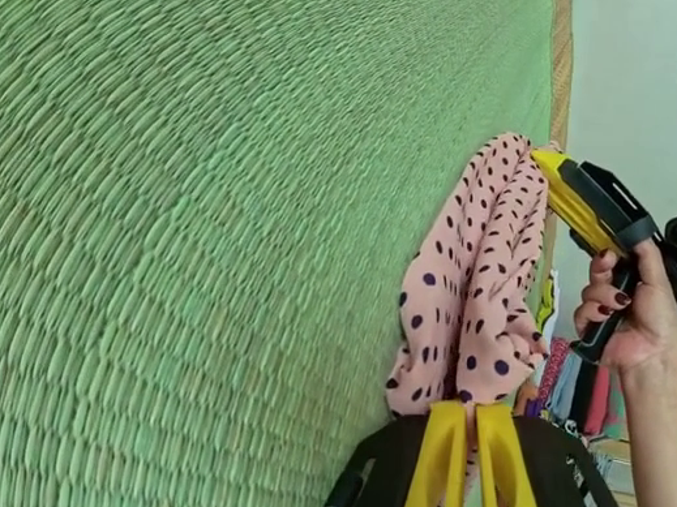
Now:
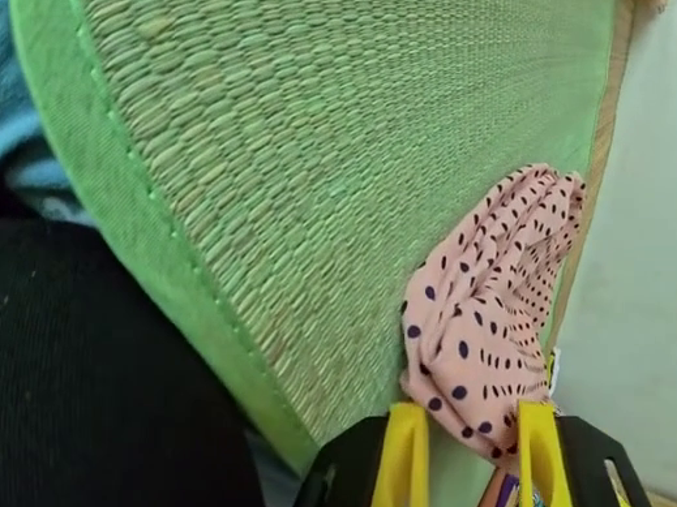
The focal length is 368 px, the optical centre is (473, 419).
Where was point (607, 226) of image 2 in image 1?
[581, 142]
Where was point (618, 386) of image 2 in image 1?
hidden
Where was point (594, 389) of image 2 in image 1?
hidden
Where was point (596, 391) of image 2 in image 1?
hidden
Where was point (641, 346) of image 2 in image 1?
hidden
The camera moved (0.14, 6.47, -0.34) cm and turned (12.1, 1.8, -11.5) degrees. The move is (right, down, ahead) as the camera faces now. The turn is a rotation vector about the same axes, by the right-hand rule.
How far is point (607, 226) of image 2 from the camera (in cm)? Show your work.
Same point in image 1: (581, 142)
Lens distortion: too large to triangulate
Depth ~ 89.0 cm
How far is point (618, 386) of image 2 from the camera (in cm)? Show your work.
Same point in image 1: hidden, so can't triangulate
Depth ~ 136.3 cm
